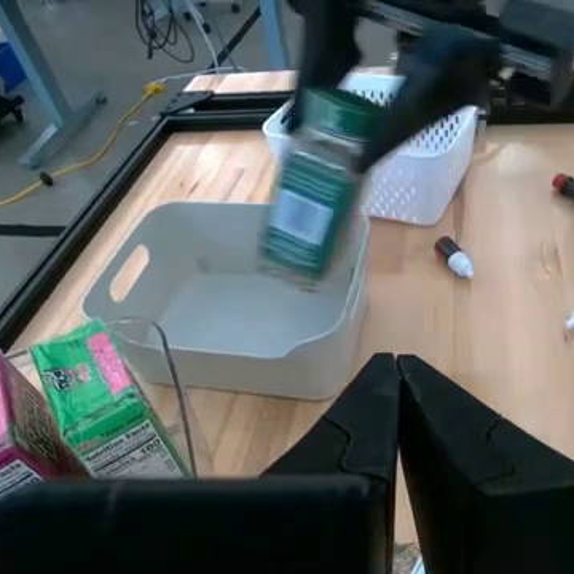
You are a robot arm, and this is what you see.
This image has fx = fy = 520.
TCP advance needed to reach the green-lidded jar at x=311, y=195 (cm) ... 17.4
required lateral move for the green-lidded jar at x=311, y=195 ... left
